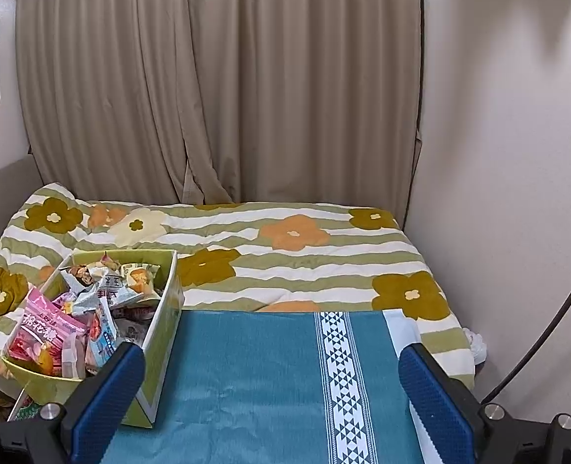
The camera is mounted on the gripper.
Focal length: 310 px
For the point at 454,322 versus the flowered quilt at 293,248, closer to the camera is the point at 454,322.
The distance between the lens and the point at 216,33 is 1.235 m.
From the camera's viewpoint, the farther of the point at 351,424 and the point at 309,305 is the point at 309,305.
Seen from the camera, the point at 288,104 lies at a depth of 1.403 m.
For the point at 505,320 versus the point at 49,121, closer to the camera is the point at 505,320.
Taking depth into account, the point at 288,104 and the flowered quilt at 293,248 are 0.749 m apart.
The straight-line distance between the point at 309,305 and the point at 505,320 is 0.631 m.
